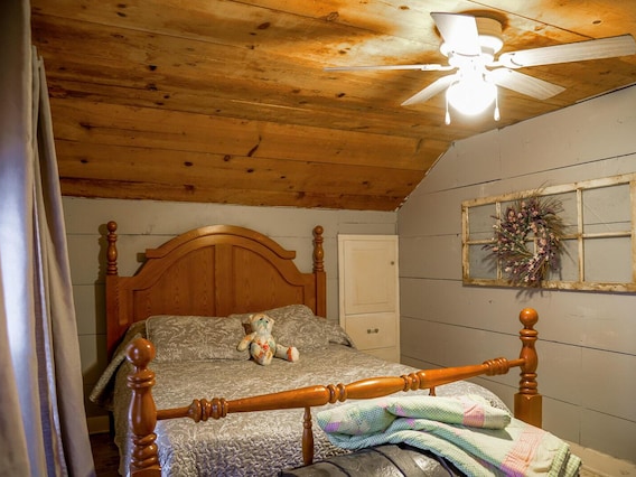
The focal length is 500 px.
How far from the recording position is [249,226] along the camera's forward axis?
3.85 m

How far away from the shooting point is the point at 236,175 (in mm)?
3548

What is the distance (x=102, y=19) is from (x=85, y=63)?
482 millimetres

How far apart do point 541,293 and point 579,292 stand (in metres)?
0.25

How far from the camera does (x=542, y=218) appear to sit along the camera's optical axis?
2.91 m

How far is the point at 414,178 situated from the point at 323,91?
1620 millimetres

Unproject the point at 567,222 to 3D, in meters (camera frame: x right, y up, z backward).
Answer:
(1.42, 0.09, -2.82)

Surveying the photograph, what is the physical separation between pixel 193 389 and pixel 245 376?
13.4 inches

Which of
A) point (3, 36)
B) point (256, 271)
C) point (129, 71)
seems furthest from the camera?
point (256, 271)

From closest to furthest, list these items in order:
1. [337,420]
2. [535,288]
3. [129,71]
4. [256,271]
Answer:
[337,420] < [129,71] < [535,288] < [256,271]

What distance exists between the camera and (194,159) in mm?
3334

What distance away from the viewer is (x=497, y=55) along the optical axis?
212cm

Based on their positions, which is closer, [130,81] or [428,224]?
[130,81]

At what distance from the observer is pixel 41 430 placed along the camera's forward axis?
1368mm

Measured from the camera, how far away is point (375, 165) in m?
3.76

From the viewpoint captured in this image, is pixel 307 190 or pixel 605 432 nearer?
pixel 605 432

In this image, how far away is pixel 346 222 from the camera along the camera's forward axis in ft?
13.7

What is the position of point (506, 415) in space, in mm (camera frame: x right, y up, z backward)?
(603, -567, -1591)

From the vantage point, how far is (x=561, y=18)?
1.79 meters

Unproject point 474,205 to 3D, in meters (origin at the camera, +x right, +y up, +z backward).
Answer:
(1.09, 0.23, -3.47)

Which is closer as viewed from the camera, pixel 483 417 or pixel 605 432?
pixel 483 417

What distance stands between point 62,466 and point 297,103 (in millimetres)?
2027

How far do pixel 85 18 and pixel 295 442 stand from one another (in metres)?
1.67
